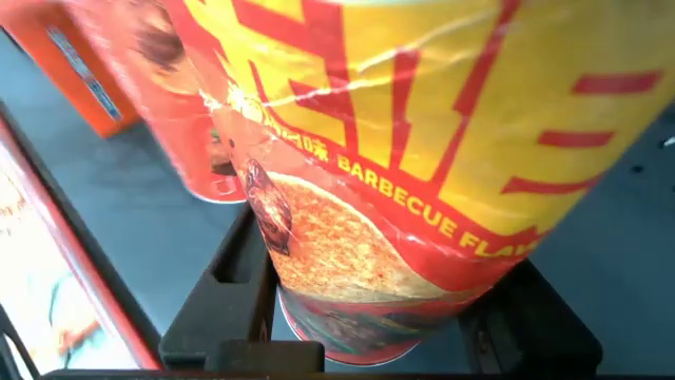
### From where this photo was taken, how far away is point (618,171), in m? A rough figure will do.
0.24

